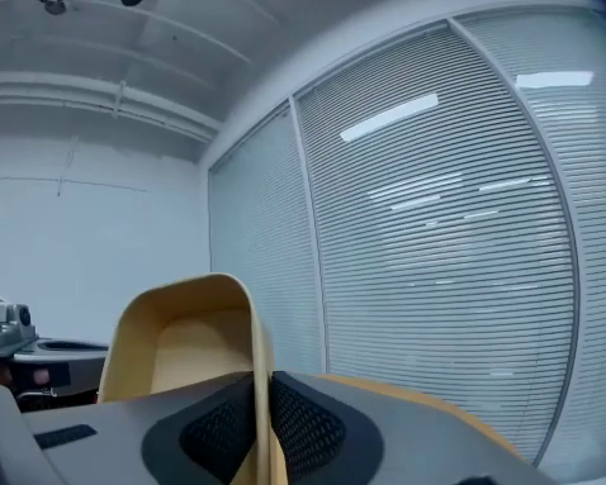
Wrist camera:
Q1. What's the depth of the spot at (123,190) in this frame?
A1. 1163 millimeters or so.

Q2. What's the depth of the spot at (369,233) in this frame?
A2. 777 millimeters or so.

Q3. What's the depth of the spot at (176,174) in this frame?
A3. 1543 millimeters or so.

Q4. What's the depth of the spot at (226,110) in this frame?
A4. 1546 millimeters or so.

Q5. What's the depth of the spot at (335,274) in this frame?
A5. 845 millimeters or so.

Q6. What's the depth of the spot at (334,151) in this frame?
A6. 912 millimeters or so.

